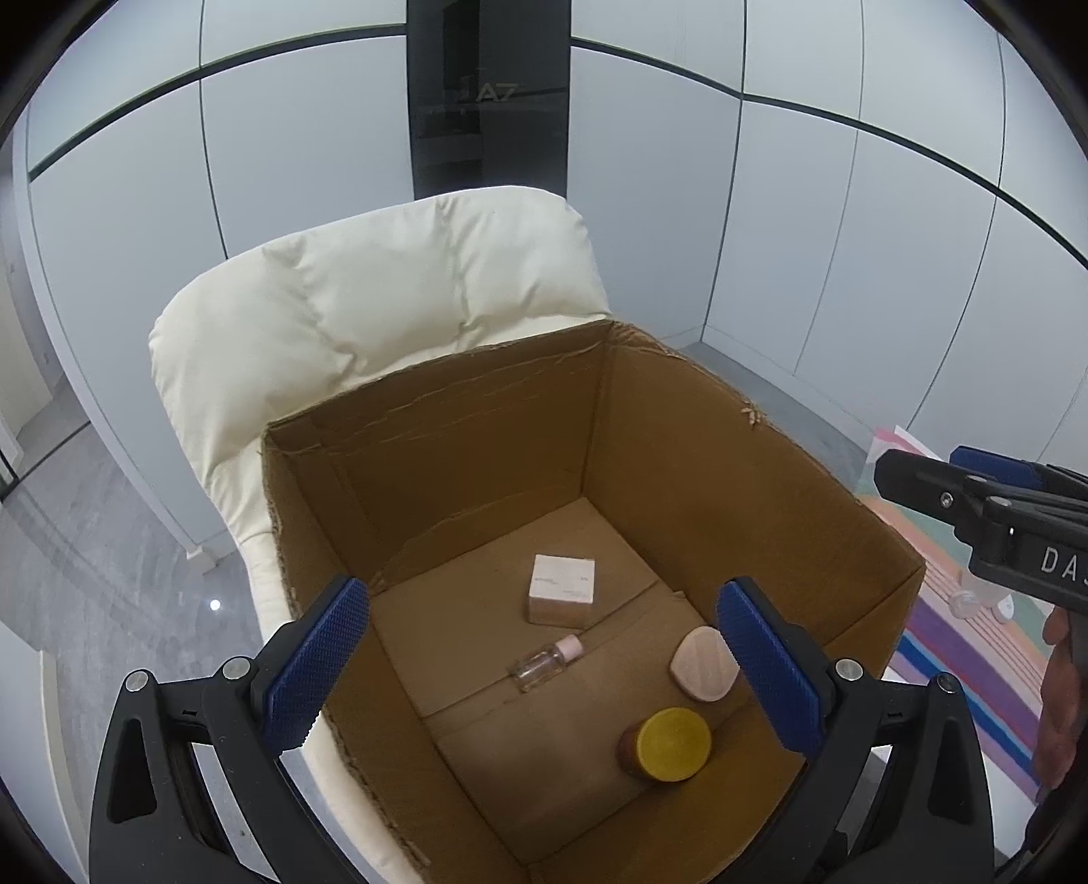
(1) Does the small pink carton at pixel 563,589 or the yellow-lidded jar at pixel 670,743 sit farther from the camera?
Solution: The small pink carton.
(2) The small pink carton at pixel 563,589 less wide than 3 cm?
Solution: No.
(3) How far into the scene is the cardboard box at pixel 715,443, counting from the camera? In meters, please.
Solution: 0.282 m.
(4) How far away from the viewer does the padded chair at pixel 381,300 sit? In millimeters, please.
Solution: 383 mm.
